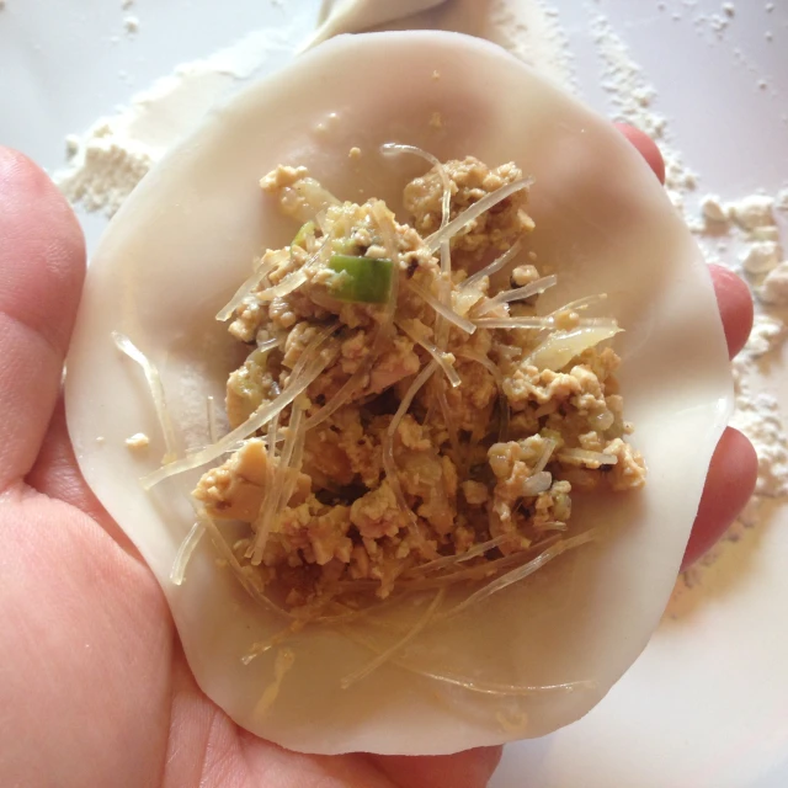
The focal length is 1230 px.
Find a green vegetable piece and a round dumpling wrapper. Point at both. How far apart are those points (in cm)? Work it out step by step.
Green vegetable piece: at (361, 278), depth ≈ 14.6 cm
Round dumpling wrapper: at (195, 357), depth ≈ 16.5 cm
Gap across the image ≈ 2.4 cm
Depth gap = 16.5 - 14.6 = 1.9 cm
Total distance = √(gap across the image² + depth gap²) = √(2.4² + 1.9²) = 3.1 cm
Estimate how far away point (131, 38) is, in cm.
21.1
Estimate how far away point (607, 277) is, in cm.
17.3
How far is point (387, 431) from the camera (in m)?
0.15
